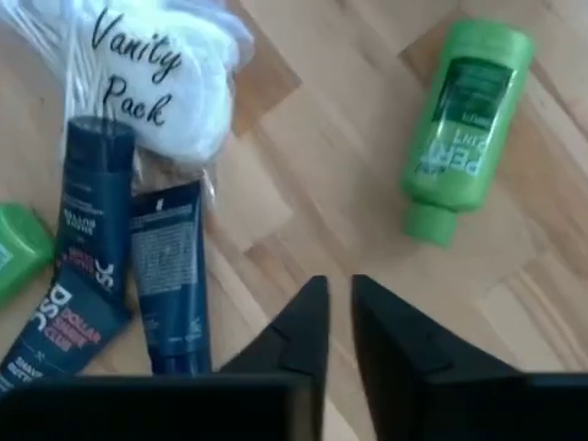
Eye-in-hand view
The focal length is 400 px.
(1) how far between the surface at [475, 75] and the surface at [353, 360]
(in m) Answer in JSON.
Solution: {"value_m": 0.145}
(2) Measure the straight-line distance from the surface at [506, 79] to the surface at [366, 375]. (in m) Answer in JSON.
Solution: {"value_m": 0.141}
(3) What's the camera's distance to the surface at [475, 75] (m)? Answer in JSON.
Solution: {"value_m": 0.164}
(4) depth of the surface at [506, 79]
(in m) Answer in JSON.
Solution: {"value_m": 0.163}
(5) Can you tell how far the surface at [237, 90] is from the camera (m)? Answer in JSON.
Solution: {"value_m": 0.207}
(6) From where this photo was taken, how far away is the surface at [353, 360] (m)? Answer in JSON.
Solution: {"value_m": 0.201}
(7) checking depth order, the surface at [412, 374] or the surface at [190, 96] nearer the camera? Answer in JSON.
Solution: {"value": "surface at [412, 374]"}
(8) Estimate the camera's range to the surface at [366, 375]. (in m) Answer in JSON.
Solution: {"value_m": 0.086}
